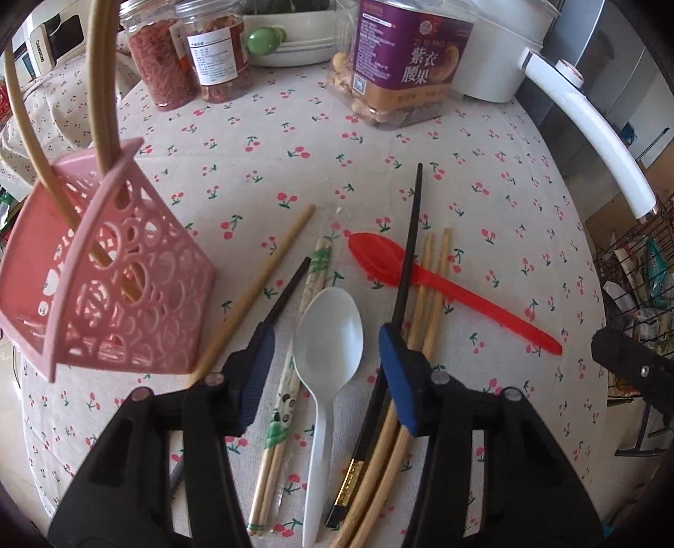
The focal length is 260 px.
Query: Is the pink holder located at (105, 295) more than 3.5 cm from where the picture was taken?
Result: Yes.
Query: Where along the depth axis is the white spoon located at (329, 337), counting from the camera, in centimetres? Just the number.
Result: 12.4
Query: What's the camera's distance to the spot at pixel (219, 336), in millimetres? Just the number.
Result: 130
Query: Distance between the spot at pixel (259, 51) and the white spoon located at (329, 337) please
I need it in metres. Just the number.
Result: 0.235
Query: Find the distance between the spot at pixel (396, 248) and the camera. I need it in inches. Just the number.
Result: 5.9
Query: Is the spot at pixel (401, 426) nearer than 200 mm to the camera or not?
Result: Yes.
